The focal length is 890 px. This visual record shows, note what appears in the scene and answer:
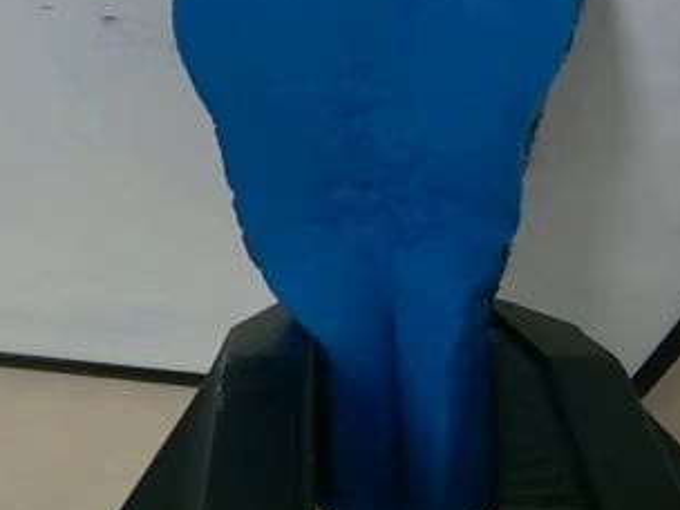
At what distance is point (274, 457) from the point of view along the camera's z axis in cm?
6.9

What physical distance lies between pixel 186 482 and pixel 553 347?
0.035m

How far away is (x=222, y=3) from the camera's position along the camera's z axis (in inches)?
3.16

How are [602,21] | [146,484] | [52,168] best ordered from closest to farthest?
[146,484] < [602,21] < [52,168]

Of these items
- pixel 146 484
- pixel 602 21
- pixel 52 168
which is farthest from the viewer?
pixel 52 168

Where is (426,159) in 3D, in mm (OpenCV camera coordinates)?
(8, -9, 82)

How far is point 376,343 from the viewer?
8.5 cm

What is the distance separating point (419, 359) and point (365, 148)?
0.021m

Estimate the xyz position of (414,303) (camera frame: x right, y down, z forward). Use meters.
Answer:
(0.007, 0.005, 0.084)

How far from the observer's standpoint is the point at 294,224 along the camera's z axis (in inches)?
3.31

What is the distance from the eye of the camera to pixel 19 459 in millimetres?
158

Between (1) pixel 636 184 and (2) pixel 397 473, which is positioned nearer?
(2) pixel 397 473

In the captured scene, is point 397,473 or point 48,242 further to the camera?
point 48,242

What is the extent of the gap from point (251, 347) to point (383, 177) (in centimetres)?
2.0

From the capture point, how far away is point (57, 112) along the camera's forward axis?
105 millimetres

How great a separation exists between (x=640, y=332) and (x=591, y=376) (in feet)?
0.210

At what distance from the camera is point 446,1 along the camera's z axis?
0.079m

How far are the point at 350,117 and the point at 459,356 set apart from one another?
0.025 metres

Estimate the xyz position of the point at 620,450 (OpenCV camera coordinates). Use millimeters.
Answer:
(22, 15, 71)

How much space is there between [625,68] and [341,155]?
0.034m

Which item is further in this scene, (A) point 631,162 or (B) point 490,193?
(A) point 631,162

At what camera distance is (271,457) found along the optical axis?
0.069 metres

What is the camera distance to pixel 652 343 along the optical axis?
0.456ft
